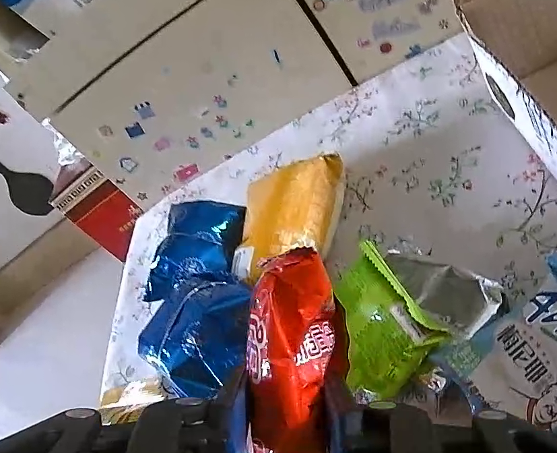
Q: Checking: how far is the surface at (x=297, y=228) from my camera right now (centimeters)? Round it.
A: The surface at (x=297, y=228) sits 31 centimeters from the camera.
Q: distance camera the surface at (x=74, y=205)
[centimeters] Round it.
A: Relative to the camera, the surface at (x=74, y=205) sits at a depth of 74 centimeters.
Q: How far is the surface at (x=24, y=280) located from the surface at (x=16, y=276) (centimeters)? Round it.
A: The direct distance between the surface at (x=24, y=280) and the surface at (x=16, y=276) works out to 3 centimeters.
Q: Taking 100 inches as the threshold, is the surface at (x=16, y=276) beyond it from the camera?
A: no
